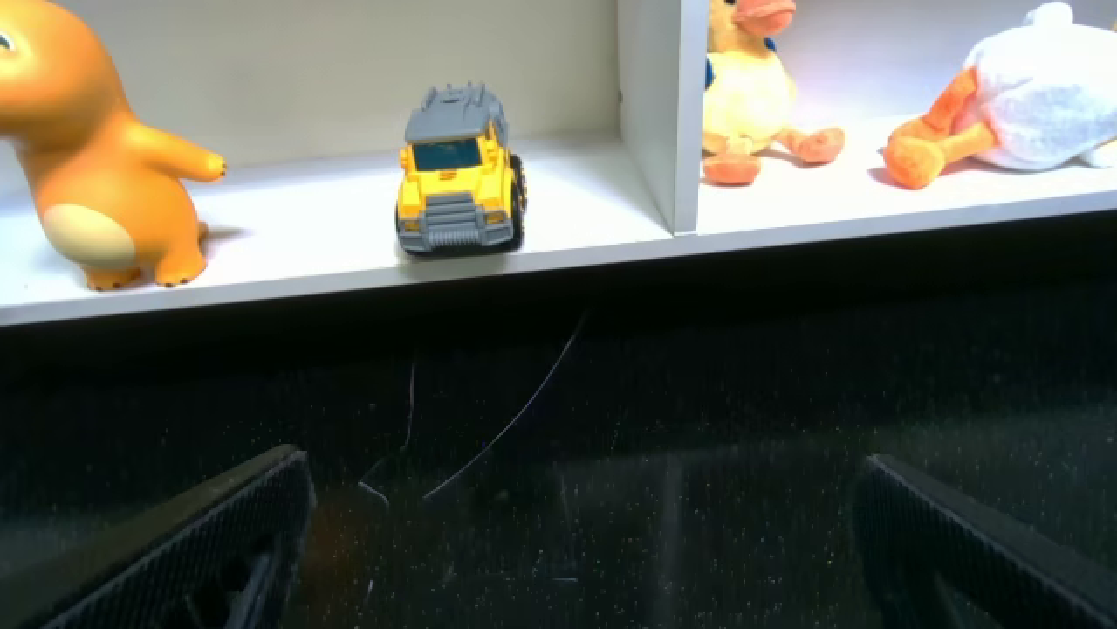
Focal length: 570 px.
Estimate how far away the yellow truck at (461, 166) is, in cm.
27.1
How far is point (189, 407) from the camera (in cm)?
36.4
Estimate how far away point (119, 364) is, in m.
0.41
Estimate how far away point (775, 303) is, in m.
0.40
